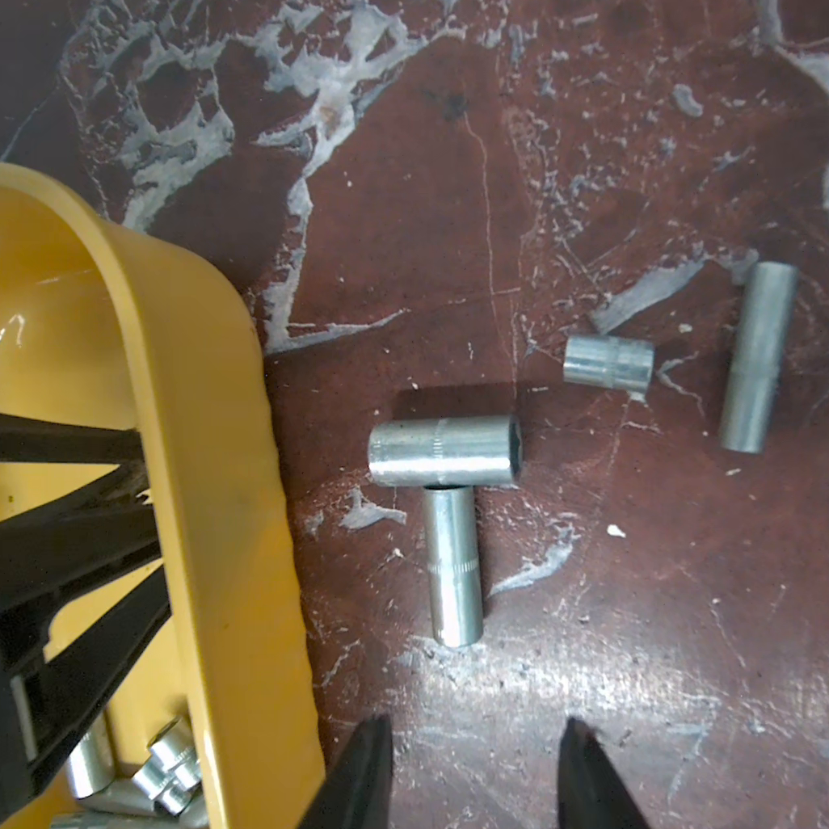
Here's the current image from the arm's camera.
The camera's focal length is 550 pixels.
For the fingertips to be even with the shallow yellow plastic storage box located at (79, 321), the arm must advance 15.2 cm.
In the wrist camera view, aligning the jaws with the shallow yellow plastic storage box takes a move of 15.9 cm left and 2.8 cm up.
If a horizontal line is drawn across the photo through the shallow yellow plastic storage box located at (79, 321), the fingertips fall below it.
